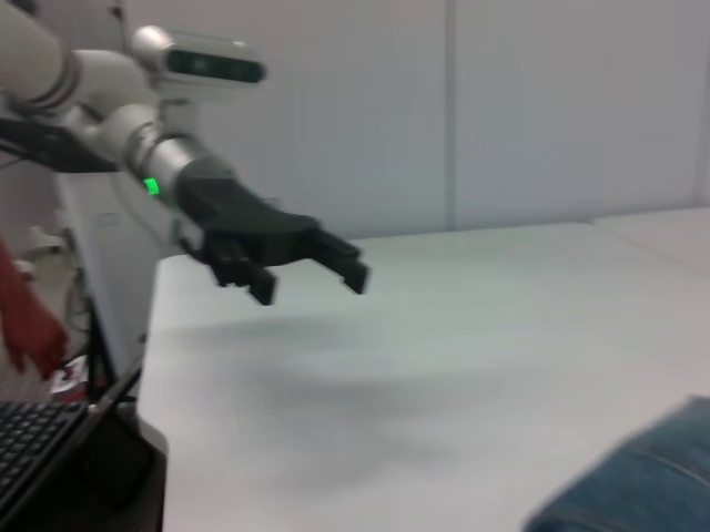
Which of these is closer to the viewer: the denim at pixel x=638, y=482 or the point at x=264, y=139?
the denim at pixel x=638, y=482
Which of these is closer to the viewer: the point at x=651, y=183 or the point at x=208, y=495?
the point at x=208, y=495
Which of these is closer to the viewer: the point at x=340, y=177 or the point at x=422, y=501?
the point at x=422, y=501
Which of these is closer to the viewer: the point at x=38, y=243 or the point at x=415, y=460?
the point at x=415, y=460
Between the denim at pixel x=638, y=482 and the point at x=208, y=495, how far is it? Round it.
9 in
